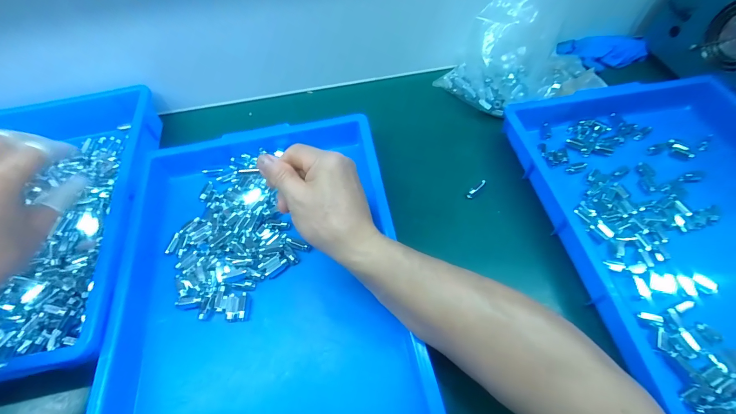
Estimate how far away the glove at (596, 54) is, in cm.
53.7
